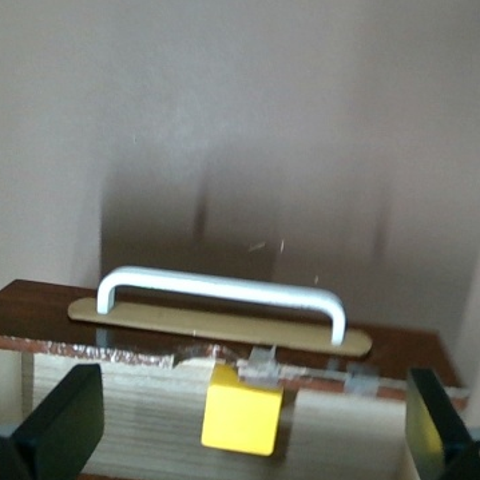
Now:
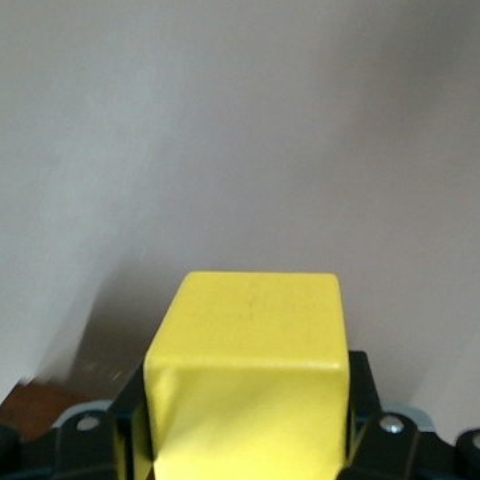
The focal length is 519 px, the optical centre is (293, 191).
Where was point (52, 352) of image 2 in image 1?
[76, 267]
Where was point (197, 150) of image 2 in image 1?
[157, 8]
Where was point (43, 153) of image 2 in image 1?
[7, 53]
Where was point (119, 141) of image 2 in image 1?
[76, 19]
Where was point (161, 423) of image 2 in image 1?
moved
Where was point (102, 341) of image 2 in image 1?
[120, 247]
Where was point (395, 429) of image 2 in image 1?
on the gripper
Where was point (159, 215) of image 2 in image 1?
[139, 94]
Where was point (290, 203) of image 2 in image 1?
[275, 45]
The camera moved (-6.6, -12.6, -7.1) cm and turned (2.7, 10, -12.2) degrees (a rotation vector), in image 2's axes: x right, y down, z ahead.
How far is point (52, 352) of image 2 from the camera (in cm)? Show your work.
In image 1: (76, 267)
Lens distortion: small
Without the rotation = (76, 267) rotated by (-2.7, -10, 12.2) degrees = (-57, 238)
Shift in y = 238 - 352 = -114 px
Pixels from centre = 238 - 191 = 47 px
Depth = (focal length * move down - pixels from centre * move ahead) / shift = (519 * (-12.6) - 47 * (-7.1)) / (-114) = (-6539.4 - (-333.7)) / (-114) = -6205.7 / (-114) = 54.4 cm
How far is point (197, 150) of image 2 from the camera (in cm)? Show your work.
In image 1: (157, 8)
Lens distortion: small
Without the rotation = (157, 8) rotated by (-2.7, -10, 12.2) degrees = (101, -10)
Shift in y = -10 - 150 = -160 px
Pixels from centre = -10 - 191 = -201 px
Depth = (focal length * move down - pixels from centre * move ahead) / shift = (519 * (-12.6) - (-201) * (-7.1)) / (-160) = (-6539.4 - 1427.1) / (-160) = -7966.5 / (-160) = 49.8 cm
